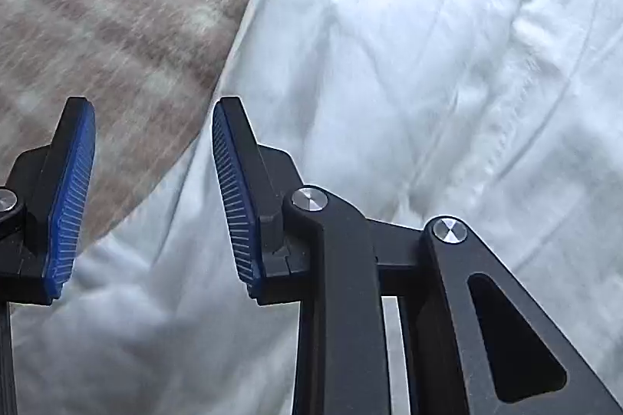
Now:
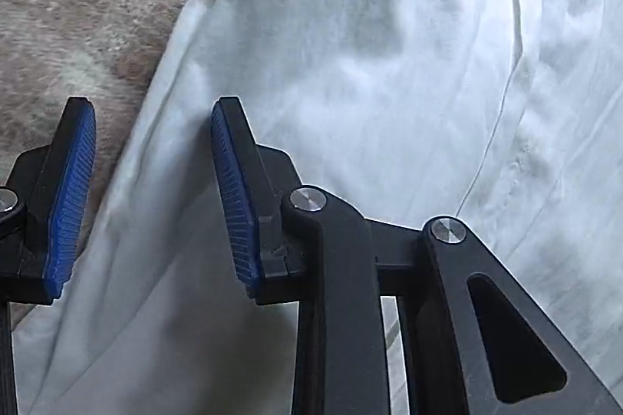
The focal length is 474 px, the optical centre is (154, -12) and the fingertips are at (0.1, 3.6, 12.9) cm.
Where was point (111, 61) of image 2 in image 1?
[223, 8]
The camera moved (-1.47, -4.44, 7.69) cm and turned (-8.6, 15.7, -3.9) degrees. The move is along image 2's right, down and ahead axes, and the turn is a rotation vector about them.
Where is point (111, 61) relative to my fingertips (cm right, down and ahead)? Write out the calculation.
In image 1: (223, 8)
Lens distortion: small
With the camera's turn undone = (223, 8) rotated by (8.6, -15.7, 3.9) degrees = (93, -64)
Parallax in y = -64 - 61 = -125 px
Pixels from centre = -64 - (-12) = -52 px
Depth = (focal length × move down - pixels from centre × move ahead) / parallax = (474 × (-4.44) - (-52) × 7.69) / (-125) = (-2104.56 - (-399.88)) / (-125) = -1704.68 / (-125) = 13.6 cm
Right of the camera = (x - centre x) × depth / focal length = (111 - 154) × 13.6 / 474 = -1.2 cm
Down from the camera = (y - centre y) × depth / focal length = (61 - (-12)) × 13.6 / 474 = 2.1 cm
Offset = (right, down, depth) - fingertips = (-1.2, 2.1, 13.6) - (0.1, 3.6, 12.9) = (-1.3, -1.5, 0.7) cm
Is that point where the fingertips would close? maybe
